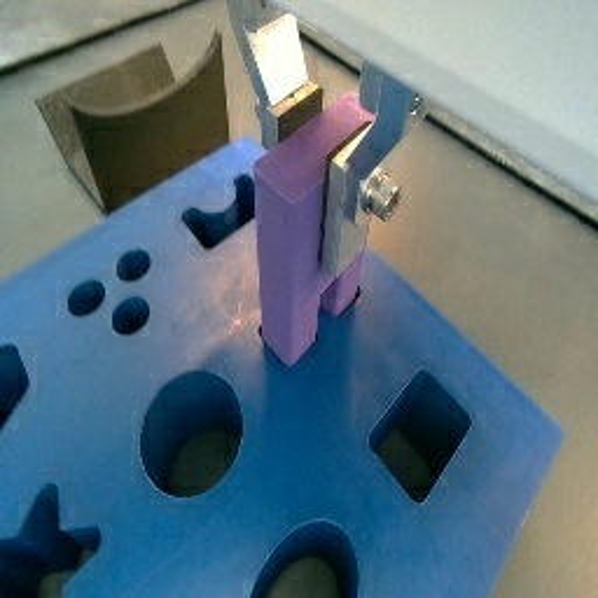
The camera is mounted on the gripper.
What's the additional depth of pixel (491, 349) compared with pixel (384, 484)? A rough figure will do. 93 mm
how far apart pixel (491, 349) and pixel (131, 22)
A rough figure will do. 473 mm
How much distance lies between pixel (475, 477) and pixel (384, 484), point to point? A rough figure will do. 38 mm
